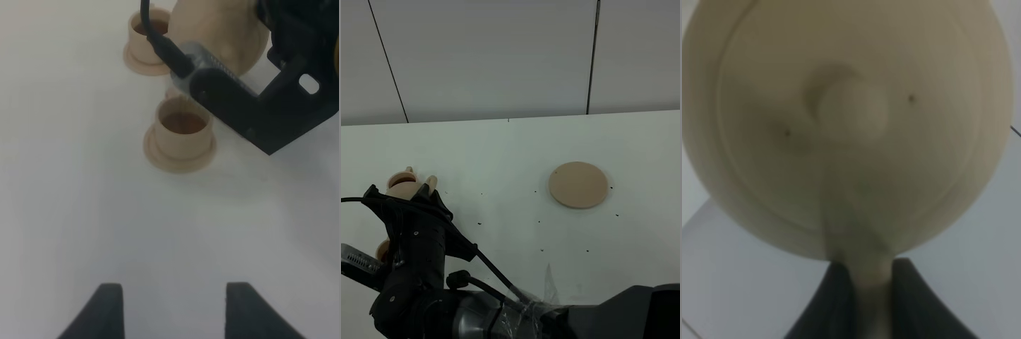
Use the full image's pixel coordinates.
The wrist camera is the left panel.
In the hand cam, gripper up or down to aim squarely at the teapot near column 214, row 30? Camera frame says up.
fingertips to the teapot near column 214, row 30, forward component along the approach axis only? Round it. Roughly 9in.
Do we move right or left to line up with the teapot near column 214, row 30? Pretty sure it's right.
